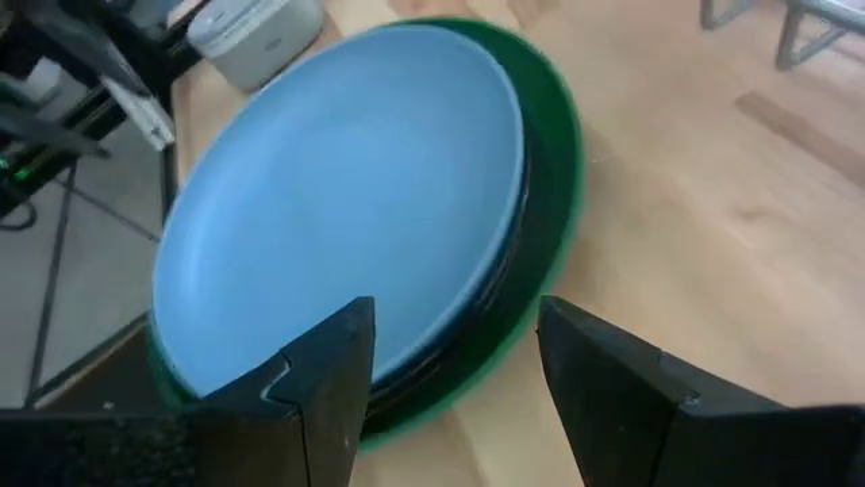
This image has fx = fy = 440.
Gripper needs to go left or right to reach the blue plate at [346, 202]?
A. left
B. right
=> A
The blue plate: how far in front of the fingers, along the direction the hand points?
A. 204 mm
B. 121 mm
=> B
